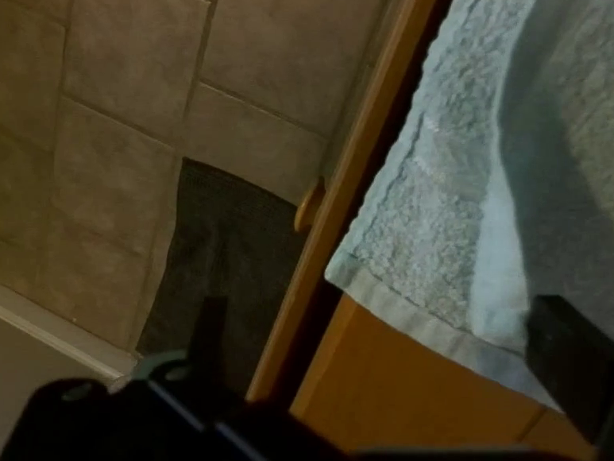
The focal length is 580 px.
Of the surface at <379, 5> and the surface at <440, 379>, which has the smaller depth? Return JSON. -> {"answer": "surface at <440, 379>"}
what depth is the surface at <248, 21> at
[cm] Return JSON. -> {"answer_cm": 118.0}
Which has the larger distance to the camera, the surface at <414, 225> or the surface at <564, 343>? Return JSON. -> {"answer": "surface at <414, 225>"}
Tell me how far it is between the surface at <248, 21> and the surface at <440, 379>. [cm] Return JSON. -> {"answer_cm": 107.2}
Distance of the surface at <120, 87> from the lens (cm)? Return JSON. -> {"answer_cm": 133.7}
